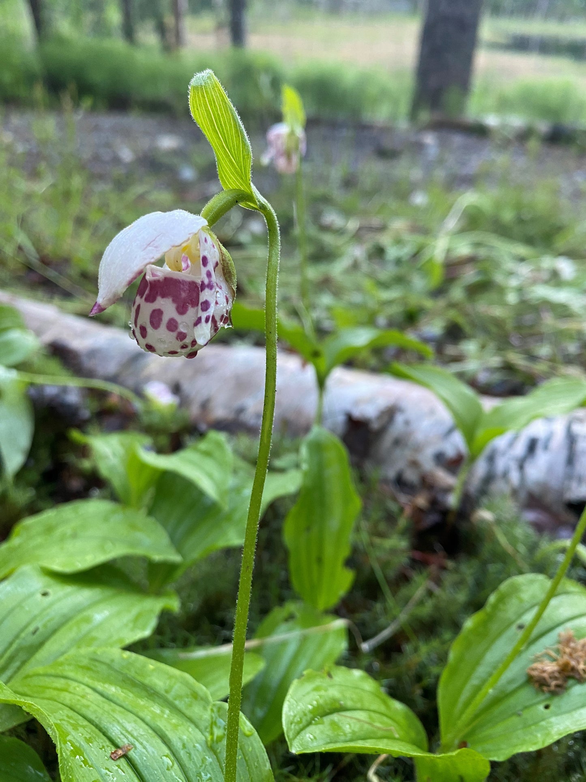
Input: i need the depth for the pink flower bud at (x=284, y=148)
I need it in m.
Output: Approximately 0.331 meters.
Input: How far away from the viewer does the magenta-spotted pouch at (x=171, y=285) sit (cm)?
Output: It's 14.6 centimeters away.
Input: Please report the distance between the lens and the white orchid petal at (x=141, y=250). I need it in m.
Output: 0.142 meters from the camera.
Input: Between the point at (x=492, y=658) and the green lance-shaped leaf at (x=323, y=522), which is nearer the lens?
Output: Pretty sure it's the point at (x=492, y=658).
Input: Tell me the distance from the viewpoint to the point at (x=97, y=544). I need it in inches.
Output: I'd say 8.3 inches.
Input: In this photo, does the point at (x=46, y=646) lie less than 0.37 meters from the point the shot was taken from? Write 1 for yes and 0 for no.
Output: 1
